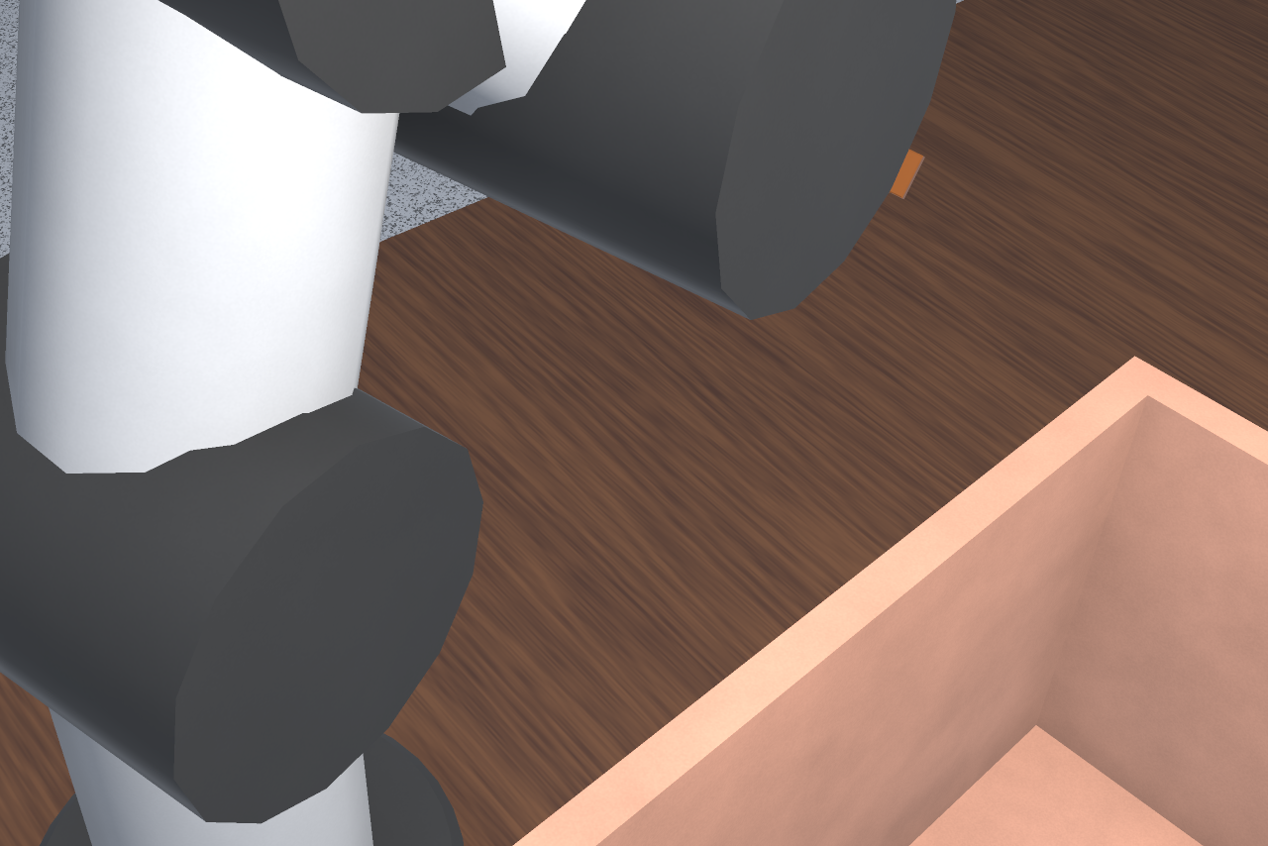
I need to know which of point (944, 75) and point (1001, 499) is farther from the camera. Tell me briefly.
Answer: Point (944, 75) is the farther one.
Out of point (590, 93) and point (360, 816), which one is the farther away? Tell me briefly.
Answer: Probably point (360, 816).
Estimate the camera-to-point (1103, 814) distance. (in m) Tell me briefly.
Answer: Approximately 0.600 metres.
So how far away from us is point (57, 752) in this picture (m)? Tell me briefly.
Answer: 0.604 metres.
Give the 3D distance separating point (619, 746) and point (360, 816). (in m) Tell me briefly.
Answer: Around 0.139 metres.
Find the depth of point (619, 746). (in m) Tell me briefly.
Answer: It's 0.617 metres away.
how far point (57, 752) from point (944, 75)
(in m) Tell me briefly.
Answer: About 0.632 metres apart.
